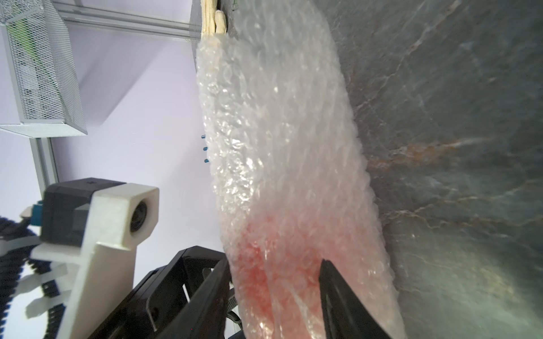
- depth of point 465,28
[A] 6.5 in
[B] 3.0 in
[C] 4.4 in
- B
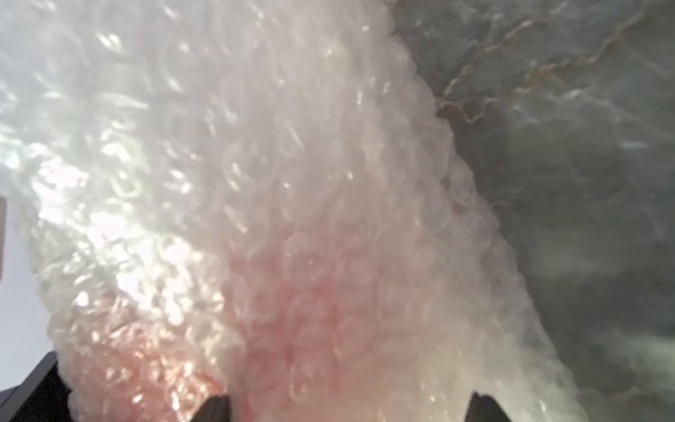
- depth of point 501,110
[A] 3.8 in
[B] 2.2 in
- A
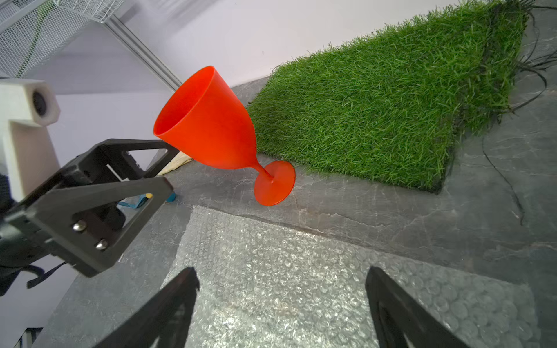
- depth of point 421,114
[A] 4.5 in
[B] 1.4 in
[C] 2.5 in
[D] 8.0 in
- D
